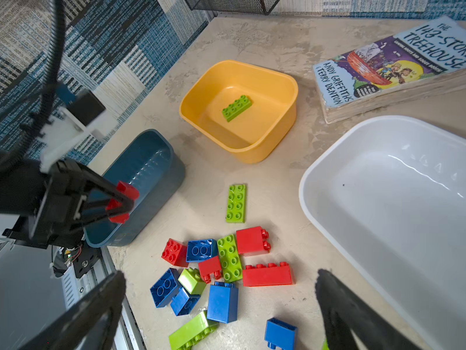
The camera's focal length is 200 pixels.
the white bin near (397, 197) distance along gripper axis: 16 cm.
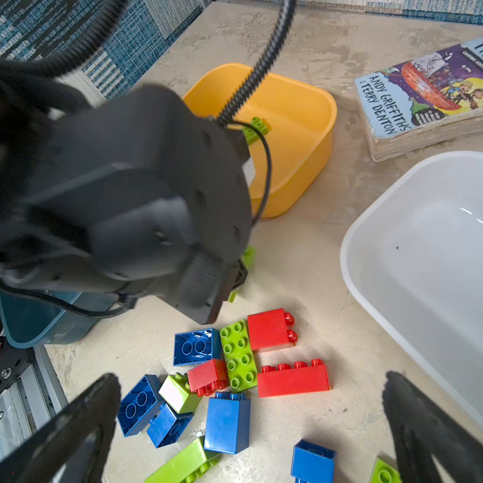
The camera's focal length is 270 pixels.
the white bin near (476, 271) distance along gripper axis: 16 cm.
